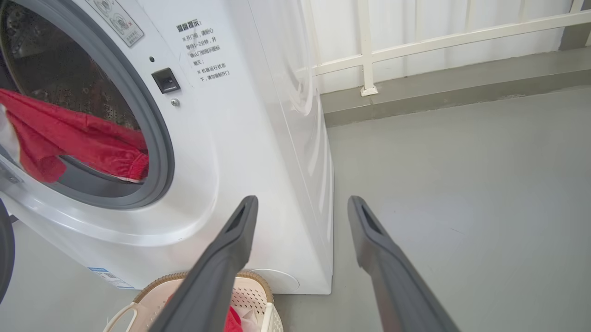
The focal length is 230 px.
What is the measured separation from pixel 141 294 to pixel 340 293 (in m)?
0.39

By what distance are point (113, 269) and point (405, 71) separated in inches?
48.54

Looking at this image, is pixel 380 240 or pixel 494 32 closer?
pixel 380 240

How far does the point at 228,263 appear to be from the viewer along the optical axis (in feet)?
0.23

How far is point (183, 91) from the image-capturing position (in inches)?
9.11

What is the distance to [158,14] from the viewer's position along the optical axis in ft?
0.57

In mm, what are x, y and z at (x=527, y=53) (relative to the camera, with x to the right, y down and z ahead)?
(954, -465, 880)

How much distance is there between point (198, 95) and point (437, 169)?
65.2 cm

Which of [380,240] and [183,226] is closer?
[380,240]

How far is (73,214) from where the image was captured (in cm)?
41.2

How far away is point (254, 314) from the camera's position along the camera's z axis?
0.45 m

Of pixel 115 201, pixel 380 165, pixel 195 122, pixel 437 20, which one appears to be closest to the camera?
pixel 195 122

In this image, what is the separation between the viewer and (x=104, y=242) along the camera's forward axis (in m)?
0.43

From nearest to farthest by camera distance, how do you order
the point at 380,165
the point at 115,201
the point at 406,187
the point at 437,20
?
the point at 115,201, the point at 406,187, the point at 380,165, the point at 437,20

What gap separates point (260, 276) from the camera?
16.42 inches

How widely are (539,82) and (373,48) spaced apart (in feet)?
1.94

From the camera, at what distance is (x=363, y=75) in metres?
1.00

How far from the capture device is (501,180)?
546 millimetres

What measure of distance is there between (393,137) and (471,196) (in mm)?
331

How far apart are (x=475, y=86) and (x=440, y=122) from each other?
0.19 metres

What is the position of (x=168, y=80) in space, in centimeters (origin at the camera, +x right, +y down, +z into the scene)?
(-12.8, -8.7, 22.7)

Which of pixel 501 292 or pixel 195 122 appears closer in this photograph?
pixel 195 122

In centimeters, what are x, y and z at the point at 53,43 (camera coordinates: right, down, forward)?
(-50.5, -25.7, 44.0)
